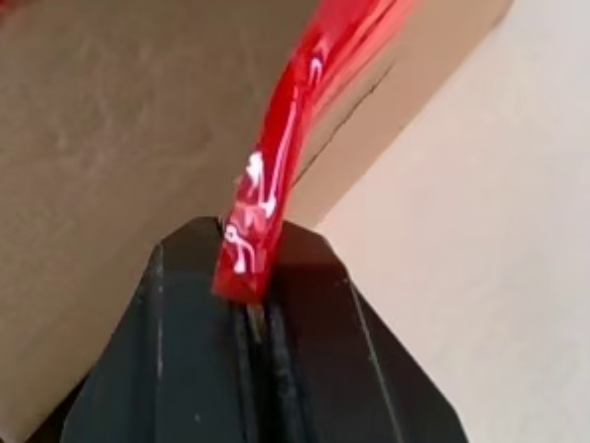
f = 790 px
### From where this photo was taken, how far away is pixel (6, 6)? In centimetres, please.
That's 12.2cm.

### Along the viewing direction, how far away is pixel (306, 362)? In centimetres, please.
6.5cm, roughly.

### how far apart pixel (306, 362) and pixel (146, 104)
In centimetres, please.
About 6.7cm apart.

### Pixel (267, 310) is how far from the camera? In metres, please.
Looks like 0.070m.

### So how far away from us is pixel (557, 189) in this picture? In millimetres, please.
Its depth is about 202mm.

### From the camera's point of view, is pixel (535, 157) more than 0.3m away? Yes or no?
No

